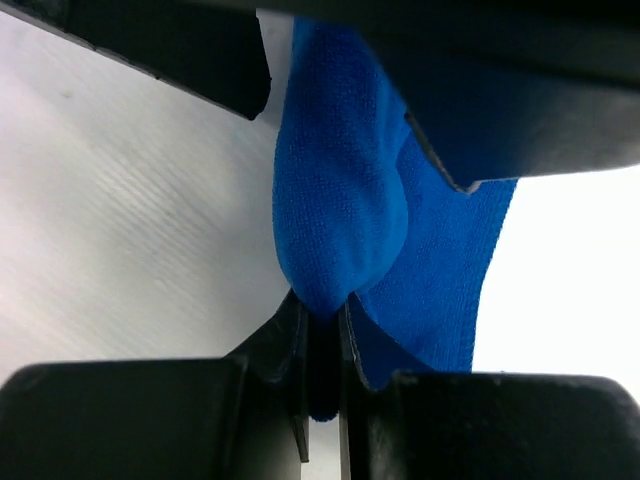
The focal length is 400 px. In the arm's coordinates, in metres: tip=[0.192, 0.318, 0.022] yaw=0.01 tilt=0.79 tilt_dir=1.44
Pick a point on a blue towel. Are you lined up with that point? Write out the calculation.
Blue towel: at (370, 224)
Where the gripper would land, going straight down: (319, 286)
Offset right in the image ≈ 0.011 m
Offset up in the image ≈ 0.028 m
Image right, in the arm's axes = (cos(yaw), sin(yaw)) = (cos(0.01), sin(0.01)) = (1.000, 0.010)
Image up, in the arm's axes = (-sin(yaw), cos(yaw)) = (-0.010, 1.000)
Move = offset right × image right + offset up × image up = 0.011 × (1.000, 0.010) + 0.028 × (-0.010, 1.000) = (0.011, 0.028) m
New position = tip + move = (0.192, 0.318) + (0.011, 0.028) = (0.203, 0.346) m
Length of the move = √(0.011² + 0.028²) = 0.030 m
Lined up (within 0.02 m)? 0.030 ≥ 0.02, so no
